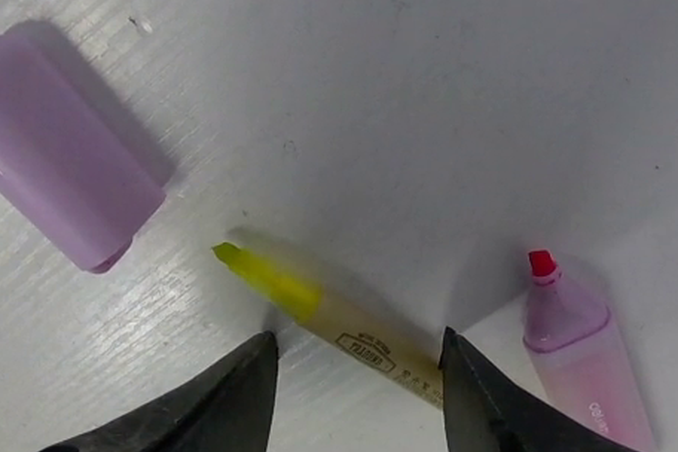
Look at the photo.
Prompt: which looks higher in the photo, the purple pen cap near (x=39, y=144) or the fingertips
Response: the purple pen cap near (x=39, y=144)

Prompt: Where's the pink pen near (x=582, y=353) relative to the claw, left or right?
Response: right

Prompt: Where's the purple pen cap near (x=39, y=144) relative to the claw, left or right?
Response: left

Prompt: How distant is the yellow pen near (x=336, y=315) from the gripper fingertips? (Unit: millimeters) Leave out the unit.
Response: 12

